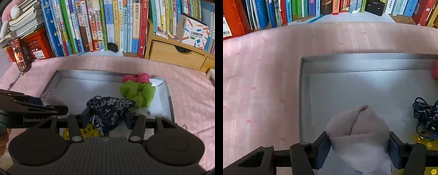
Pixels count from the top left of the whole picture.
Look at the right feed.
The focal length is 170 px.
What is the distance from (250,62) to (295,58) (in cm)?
7.3

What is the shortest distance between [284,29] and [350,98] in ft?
0.566

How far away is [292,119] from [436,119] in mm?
159

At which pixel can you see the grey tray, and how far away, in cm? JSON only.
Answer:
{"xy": [360, 57], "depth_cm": 21.7}

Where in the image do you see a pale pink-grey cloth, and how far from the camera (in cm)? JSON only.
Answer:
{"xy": [358, 130], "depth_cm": 12.0}

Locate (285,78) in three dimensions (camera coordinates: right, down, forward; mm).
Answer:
(-61, -13, 229)

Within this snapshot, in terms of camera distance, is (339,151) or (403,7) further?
(403,7)

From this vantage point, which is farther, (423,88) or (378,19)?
(378,19)

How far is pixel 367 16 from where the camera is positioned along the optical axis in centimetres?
32.8

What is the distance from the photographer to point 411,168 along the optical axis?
0.065m

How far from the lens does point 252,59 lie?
0.245 meters

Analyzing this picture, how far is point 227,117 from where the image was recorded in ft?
0.641

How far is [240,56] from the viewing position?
0.250m

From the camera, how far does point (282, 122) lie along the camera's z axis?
19.4cm

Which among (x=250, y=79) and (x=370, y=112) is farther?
(x=250, y=79)

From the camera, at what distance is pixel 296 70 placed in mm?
236

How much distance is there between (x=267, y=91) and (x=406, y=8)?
1.048 ft

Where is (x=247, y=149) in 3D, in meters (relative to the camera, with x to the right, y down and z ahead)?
(-0.099, 0.069, 0.175)

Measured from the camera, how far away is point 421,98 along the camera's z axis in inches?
8.08
